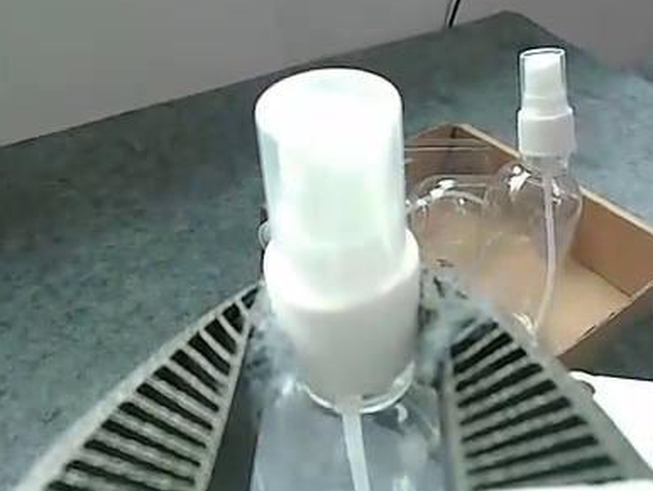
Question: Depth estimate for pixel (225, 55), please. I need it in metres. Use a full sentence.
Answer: Measured from the camera, pixel (225, 55) is 0.557 metres away.

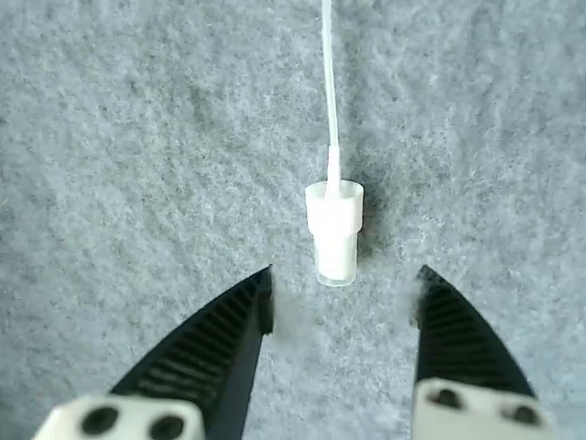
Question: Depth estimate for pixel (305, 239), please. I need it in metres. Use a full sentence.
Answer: Measured from the camera, pixel (305, 239) is 0.187 metres away.

